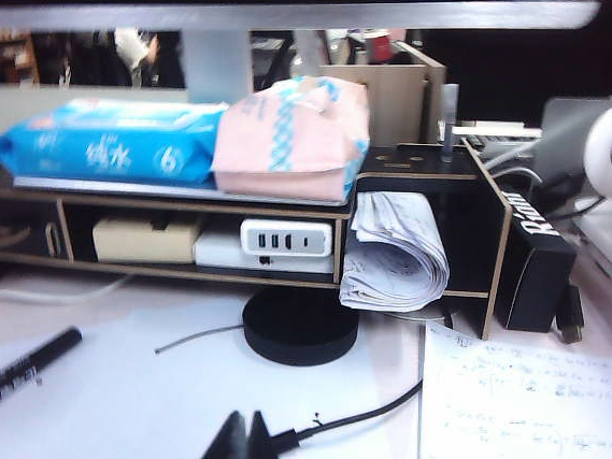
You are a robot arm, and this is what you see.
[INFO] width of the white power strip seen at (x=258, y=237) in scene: 3.0 cm.
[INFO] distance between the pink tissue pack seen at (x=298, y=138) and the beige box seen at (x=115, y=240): 19.0 cm.
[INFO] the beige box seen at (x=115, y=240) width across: 3.9 cm.
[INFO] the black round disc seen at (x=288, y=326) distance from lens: 39.6 cm.
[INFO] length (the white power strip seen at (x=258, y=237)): 7.7 cm.
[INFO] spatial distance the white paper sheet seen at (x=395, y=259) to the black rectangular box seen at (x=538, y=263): 11.2 cm.
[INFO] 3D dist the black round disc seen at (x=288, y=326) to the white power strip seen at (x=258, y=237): 7.7 cm.
